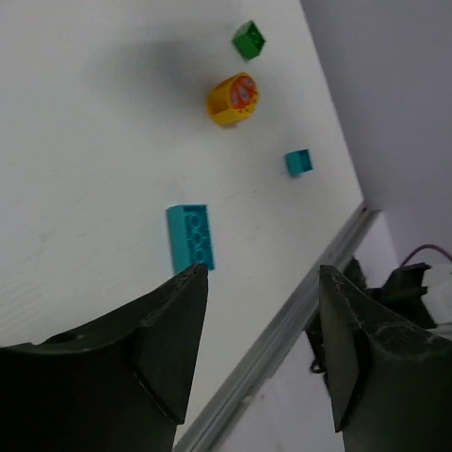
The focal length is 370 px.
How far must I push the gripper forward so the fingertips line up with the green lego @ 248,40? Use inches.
Approximately 14.9 inches
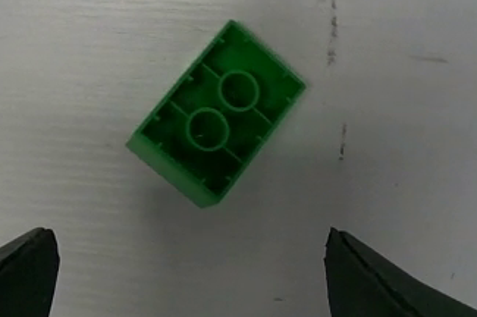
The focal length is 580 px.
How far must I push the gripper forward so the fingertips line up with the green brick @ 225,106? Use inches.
Approximately 1.6 inches
